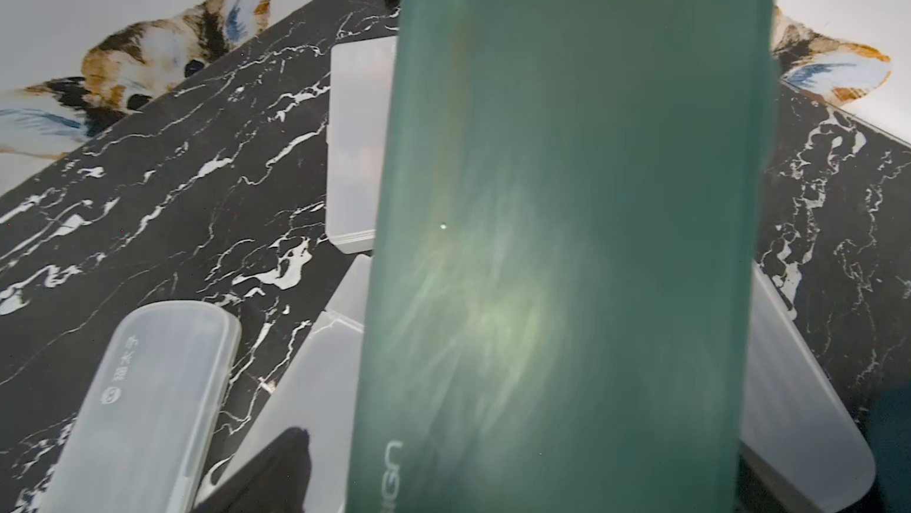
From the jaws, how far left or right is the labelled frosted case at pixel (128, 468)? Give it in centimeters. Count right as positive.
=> -21.2
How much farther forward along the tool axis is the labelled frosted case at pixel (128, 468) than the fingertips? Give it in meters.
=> 0.076
